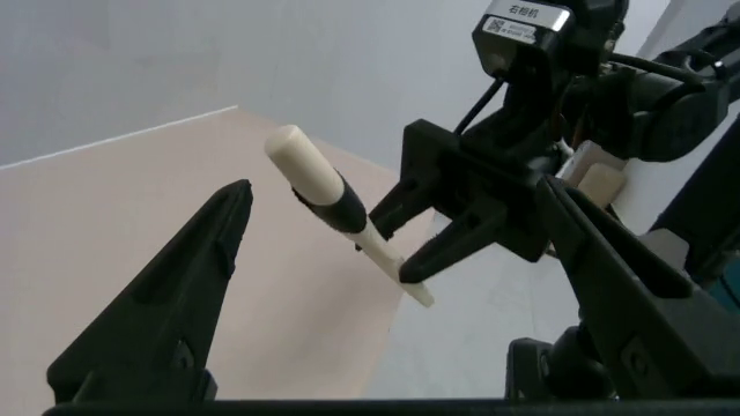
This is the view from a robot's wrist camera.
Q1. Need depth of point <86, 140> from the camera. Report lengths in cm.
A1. about 65.9cm

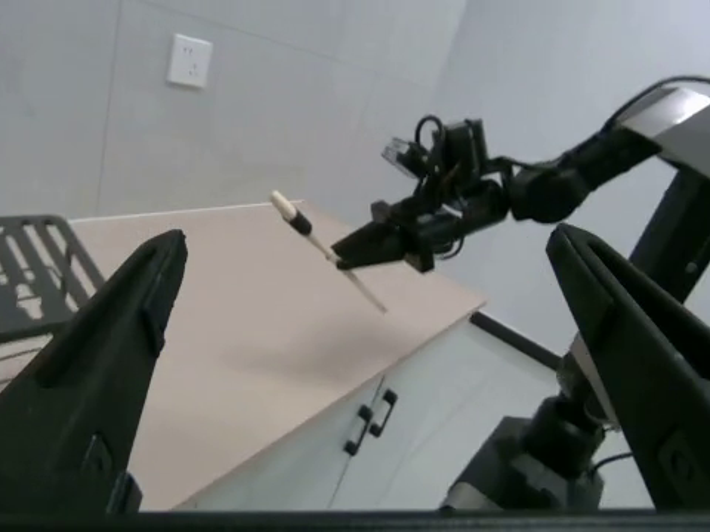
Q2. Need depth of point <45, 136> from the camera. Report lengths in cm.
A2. about 75.5cm

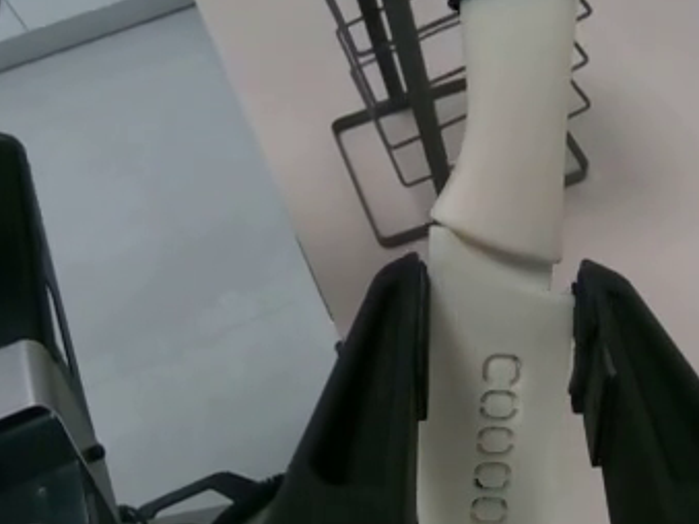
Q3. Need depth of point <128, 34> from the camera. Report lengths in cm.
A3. about 194.1cm

